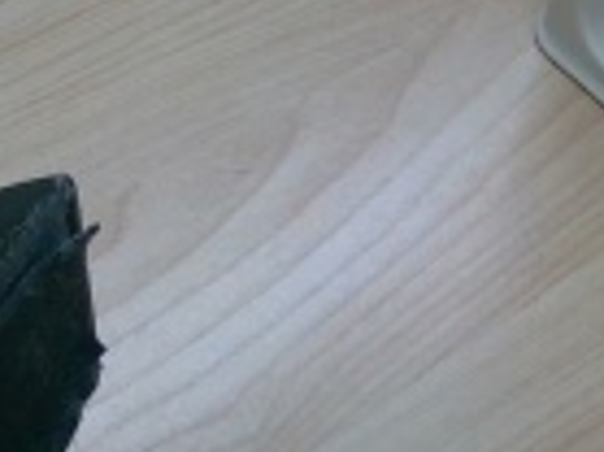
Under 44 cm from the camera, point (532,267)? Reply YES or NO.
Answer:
YES
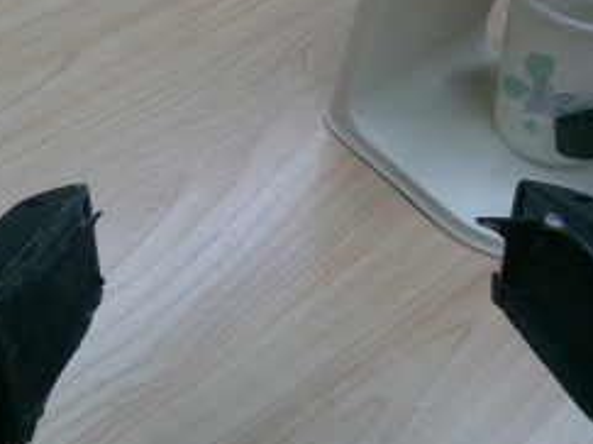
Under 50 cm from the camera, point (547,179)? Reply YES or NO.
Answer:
YES
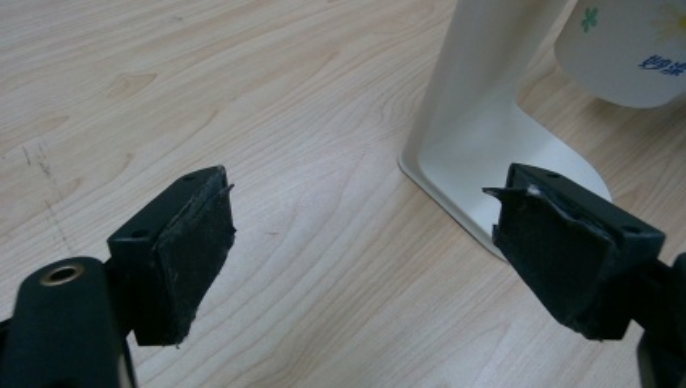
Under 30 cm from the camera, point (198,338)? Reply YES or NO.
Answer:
YES
